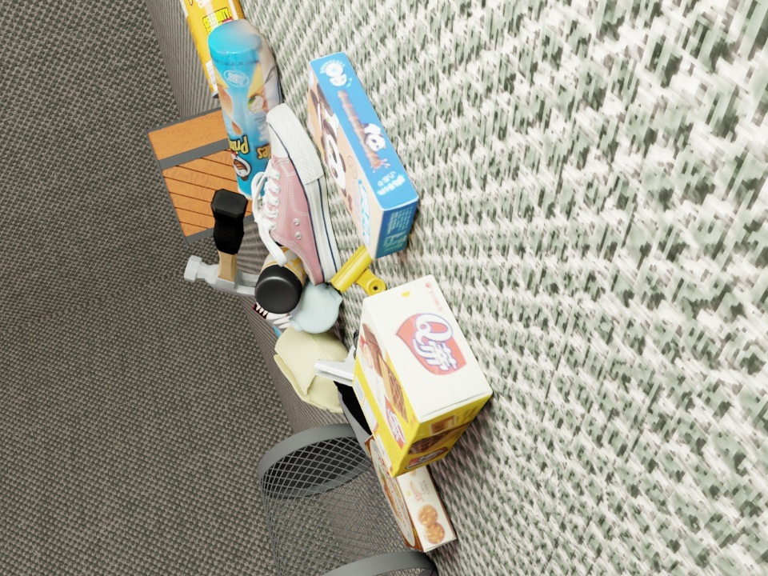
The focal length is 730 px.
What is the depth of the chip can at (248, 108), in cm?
91.8
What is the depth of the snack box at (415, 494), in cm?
89.2
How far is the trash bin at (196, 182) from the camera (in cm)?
111.4
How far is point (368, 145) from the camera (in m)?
0.591
